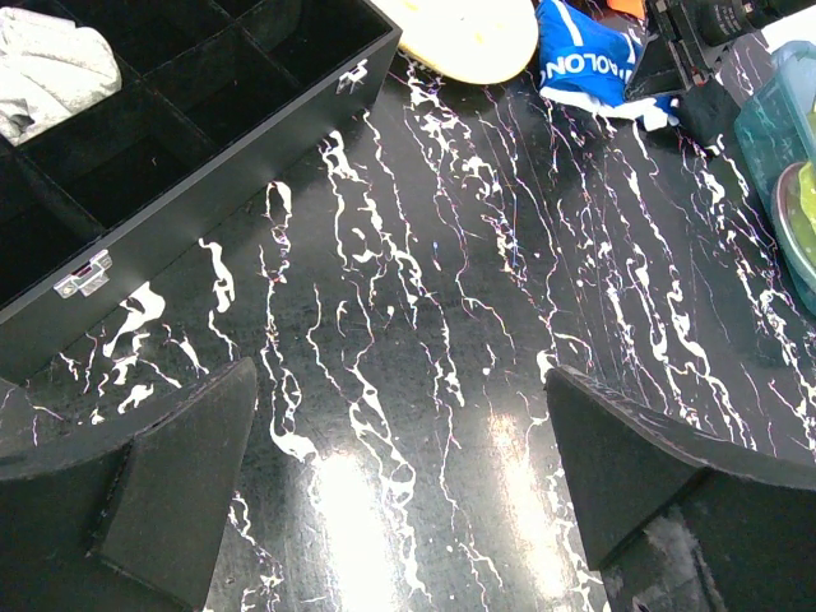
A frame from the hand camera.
Is the white cloth at pixel <51, 70> to the gripper's left or to its right? Use a full sentence. Not visible? Then just say 'null'. Answer: The side of the gripper that the white cloth at pixel <51, 70> is on is the left.
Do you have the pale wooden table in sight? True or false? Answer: false
